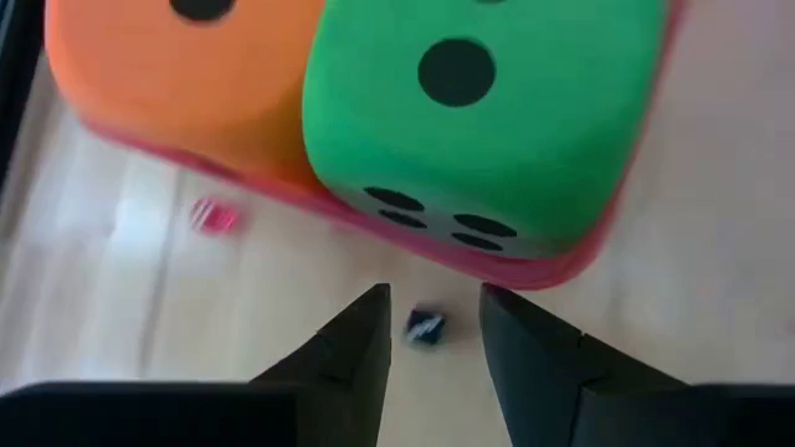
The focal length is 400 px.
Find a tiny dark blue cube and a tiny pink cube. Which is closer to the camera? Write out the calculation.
Tiny dark blue cube: at (425, 325), depth ≈ 16.1 cm
Tiny pink cube: at (214, 220), depth ≈ 19.9 cm
Depths: 16.1 < 19.9
Closer to the camera: tiny dark blue cube
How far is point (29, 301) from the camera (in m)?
0.23
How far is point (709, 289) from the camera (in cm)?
14.0
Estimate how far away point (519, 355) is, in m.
0.08
